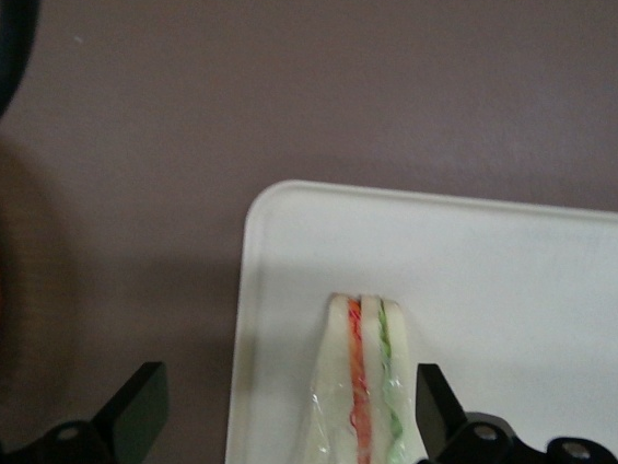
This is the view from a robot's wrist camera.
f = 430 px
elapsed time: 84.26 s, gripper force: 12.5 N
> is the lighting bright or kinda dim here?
It's fairly dim, with soft shadows on the surface.
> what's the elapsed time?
Elapsed time is 84.26 s.
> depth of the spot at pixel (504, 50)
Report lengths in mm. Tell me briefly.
The spot at pixel (504, 50) sits about 270 mm away.
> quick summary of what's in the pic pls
A clear-wrapped sandwich sits on a white tray on a brownish surface, with dark gripper fingers at the bottom edge and a blurry brown round object at the left.
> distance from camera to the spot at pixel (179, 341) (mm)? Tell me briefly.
It's about 311 mm away.
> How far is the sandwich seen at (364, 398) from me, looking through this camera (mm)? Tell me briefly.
About 269 mm from the camera.
